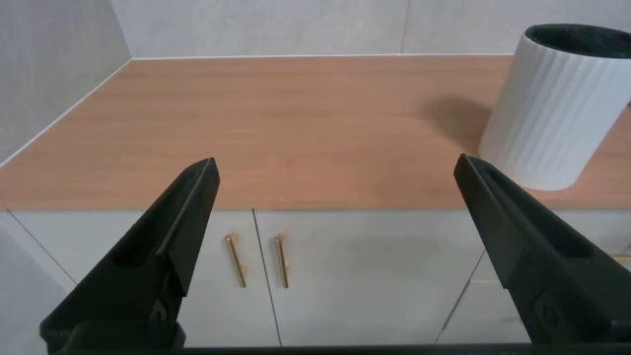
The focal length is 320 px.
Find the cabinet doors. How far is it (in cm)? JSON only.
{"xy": [344, 276], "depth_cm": 62.5}
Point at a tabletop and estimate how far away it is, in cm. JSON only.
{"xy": [295, 117], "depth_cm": 66.3}
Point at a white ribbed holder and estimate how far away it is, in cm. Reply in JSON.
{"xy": [557, 108], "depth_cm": 40.0}
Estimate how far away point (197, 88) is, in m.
0.784
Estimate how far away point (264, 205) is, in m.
0.470
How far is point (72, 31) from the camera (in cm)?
71.3
